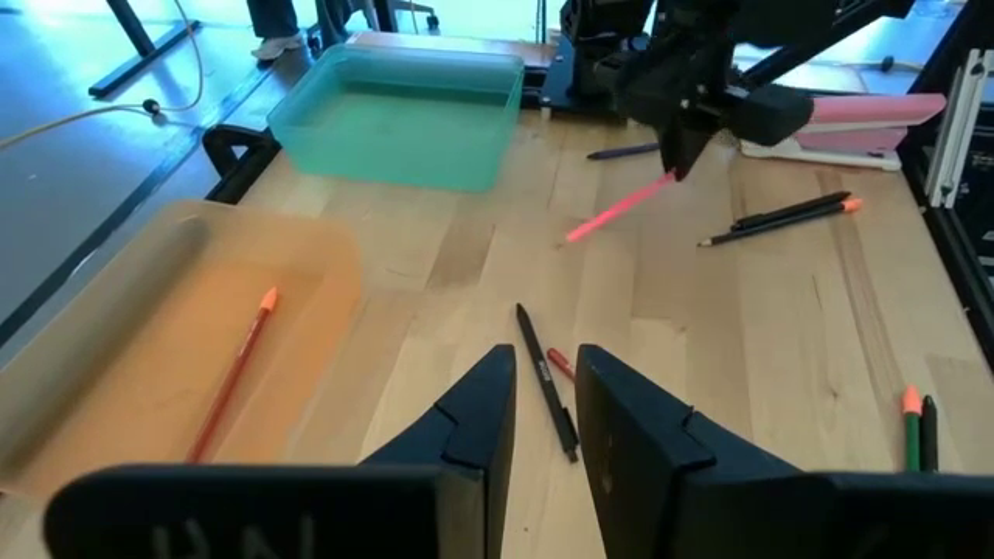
Move the jaws to point at the black pen @ x=561, y=413: how far each way? Report lengths in m.
Answer:
Right: 0.034 meters, then down: 0.166 meters.
Align with the orange pencil @ x=267, y=305: left or right?
Answer:
Left.
Forward gap along the tool axis between gripper tips and the orange pencil @ x=267, y=305? Report lengths in m.
Answer:
About 0.321 meters.
Along the gripper's forward direction, how far do the fingertips have left to the black pen @ x=561, y=413? Report lengths in m.
Answer:
About 0.227 meters.
